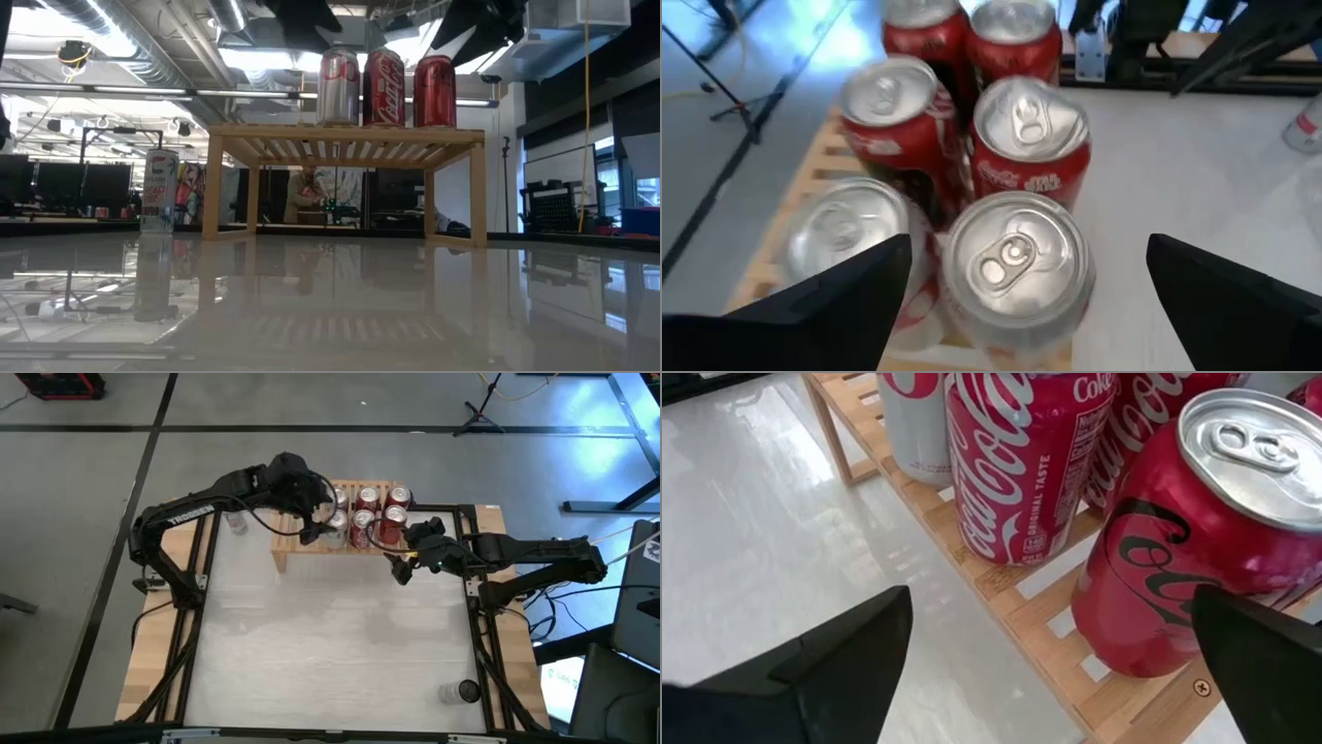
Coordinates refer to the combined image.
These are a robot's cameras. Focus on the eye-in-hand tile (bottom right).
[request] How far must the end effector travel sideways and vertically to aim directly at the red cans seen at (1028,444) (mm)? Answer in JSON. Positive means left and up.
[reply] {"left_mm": 6, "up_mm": 38}
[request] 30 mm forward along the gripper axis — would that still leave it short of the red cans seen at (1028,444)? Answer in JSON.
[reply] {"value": true}
